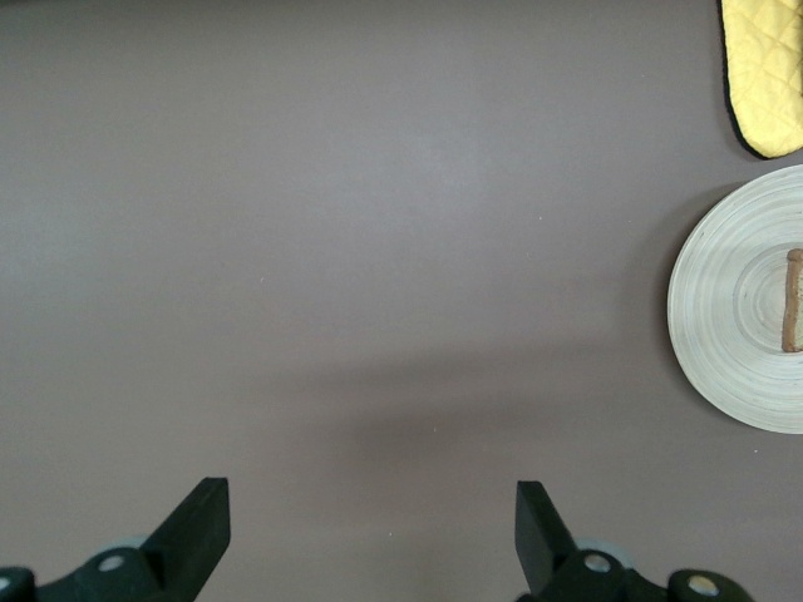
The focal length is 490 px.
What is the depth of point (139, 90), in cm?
56.0
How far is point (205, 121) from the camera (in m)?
0.561
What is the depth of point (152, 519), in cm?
61.6
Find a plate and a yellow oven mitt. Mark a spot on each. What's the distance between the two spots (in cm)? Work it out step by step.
Plate: at (725, 301), depth: about 55.0 cm
Yellow oven mitt: at (762, 30), depth: about 52.3 cm
Offset across the image: about 29.3 cm
Depth offset = 55.0 - 52.3 = 2.7 cm
Total distance = sqrt(offset across the image^2 + depth offset^2) = sqrt(29.3^2 + 2.7^2) = 29.4 cm
